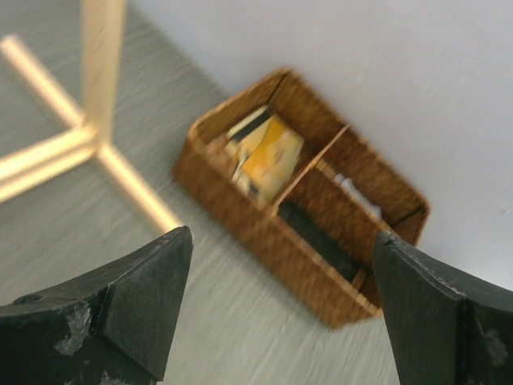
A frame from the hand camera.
fingertip approach distance the wicker basket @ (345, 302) = 0.054 m
TCP lateral offset to the wicker basket = Right by 0.059 m
